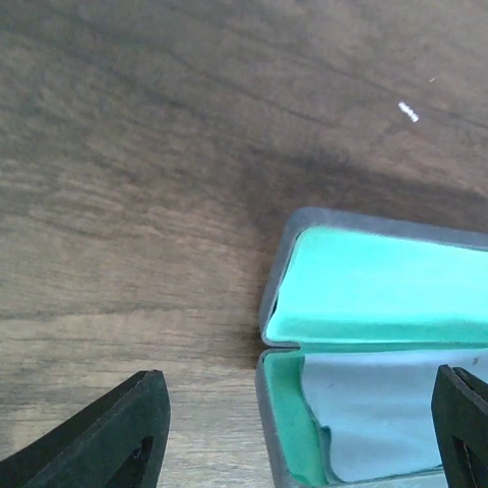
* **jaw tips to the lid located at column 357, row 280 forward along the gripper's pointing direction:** 9.1 centimeters
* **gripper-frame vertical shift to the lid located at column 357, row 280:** down by 2.1 centimeters
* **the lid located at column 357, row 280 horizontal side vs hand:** right
